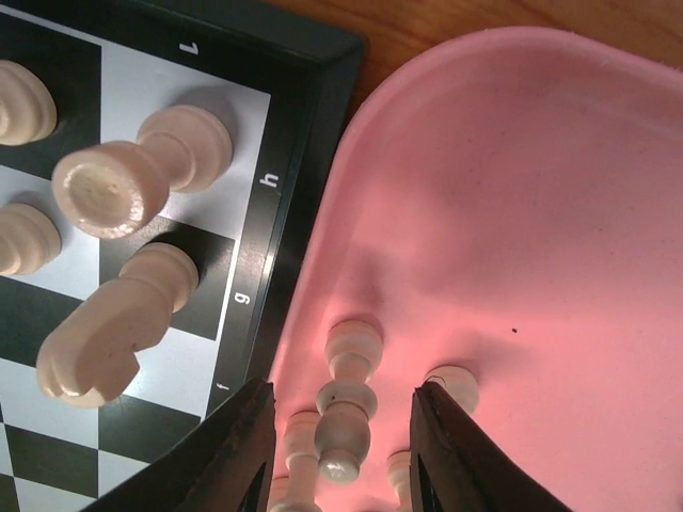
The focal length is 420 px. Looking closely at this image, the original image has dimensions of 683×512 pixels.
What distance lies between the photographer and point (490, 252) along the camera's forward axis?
0.341 ft

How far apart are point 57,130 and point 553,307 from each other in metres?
0.124

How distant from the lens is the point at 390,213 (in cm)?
10.1

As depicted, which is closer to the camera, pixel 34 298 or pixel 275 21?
pixel 275 21

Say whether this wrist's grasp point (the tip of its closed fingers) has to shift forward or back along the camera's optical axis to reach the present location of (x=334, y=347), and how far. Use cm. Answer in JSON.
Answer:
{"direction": "forward", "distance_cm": 1.9}

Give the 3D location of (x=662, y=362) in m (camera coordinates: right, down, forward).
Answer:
(0.089, 0.030, 0.115)

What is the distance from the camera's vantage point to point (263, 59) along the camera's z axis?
7.6 centimetres

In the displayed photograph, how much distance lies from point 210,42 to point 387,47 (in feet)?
0.117

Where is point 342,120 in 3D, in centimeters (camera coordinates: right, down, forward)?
(0.0, -2.6, 8.0)

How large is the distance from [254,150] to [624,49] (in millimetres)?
77

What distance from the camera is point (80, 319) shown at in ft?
0.236

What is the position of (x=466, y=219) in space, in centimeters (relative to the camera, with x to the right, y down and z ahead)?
(3.0, -0.9, 10.0)

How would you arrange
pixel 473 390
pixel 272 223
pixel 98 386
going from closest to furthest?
pixel 98 386 → pixel 272 223 → pixel 473 390

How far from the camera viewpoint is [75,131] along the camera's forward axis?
0.282ft

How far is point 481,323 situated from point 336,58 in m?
0.078

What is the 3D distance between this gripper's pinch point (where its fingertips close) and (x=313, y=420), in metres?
0.046

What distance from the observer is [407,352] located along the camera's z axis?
122 mm

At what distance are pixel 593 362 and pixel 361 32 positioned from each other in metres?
0.106

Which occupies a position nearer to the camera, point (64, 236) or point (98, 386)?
point (98, 386)

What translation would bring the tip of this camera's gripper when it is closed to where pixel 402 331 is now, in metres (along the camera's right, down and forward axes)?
(0.016, -0.012, 0.023)

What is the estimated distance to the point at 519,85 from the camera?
0.084 meters

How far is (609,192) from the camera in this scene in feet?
0.307

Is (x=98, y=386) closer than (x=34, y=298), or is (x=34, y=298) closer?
(x=98, y=386)

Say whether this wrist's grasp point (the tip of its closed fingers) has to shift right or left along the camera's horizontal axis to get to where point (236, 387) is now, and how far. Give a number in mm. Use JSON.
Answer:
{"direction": "left", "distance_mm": 31}

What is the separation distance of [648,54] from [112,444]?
17.9 cm

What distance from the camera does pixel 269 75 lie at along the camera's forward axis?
77 millimetres

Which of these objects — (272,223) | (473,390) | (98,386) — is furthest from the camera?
(473,390)
